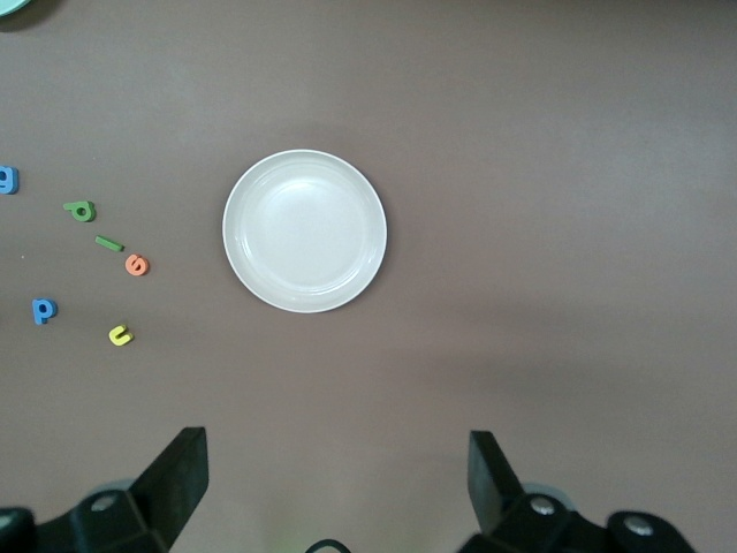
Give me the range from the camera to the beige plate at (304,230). around 22.0 inches
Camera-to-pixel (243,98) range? around 21.0 inches
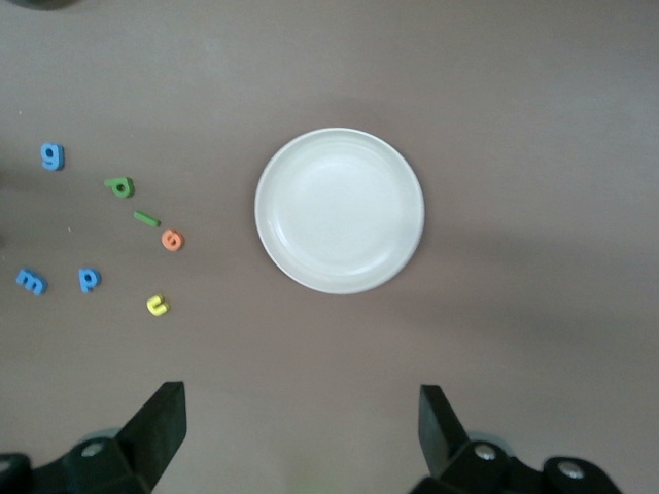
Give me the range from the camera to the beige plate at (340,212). around 19.3 inches
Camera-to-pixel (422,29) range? around 17.1 inches
